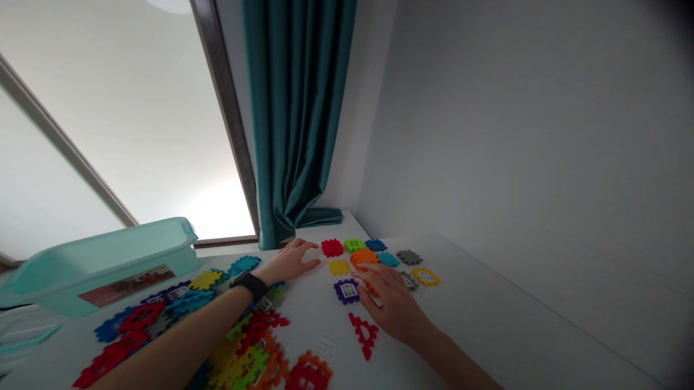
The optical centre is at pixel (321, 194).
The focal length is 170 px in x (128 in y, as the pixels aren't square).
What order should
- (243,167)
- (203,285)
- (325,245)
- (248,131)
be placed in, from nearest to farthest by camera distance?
(203,285) → (325,245) → (248,131) → (243,167)

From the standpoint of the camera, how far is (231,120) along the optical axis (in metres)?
0.78

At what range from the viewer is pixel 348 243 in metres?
0.50

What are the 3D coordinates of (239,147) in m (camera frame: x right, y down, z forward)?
(-0.417, -0.320, 0.865)

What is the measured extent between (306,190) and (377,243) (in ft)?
2.13

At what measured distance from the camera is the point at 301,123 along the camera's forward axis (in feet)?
2.43

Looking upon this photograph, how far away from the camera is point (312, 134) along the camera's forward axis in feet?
2.34

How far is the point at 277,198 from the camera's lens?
0.93m

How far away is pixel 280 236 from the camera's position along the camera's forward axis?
1105 mm

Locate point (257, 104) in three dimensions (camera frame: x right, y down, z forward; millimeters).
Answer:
(-239, -453, 642)

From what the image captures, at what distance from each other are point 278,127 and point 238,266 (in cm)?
67.0

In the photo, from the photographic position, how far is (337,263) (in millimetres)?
451

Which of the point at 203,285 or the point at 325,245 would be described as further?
the point at 325,245

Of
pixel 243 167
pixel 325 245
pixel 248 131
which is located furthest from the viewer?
pixel 243 167

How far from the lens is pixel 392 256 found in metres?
0.47

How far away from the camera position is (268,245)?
111.0 cm

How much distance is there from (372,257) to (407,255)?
4.86 inches

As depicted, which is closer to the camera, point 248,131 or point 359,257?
point 359,257

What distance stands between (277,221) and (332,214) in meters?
0.34

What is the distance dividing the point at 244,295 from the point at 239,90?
3.095 feet

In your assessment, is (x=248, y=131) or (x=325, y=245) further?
(x=248, y=131)

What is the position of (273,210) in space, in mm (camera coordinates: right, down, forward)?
(-273, 127, 983)

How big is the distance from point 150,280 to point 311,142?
2.387ft
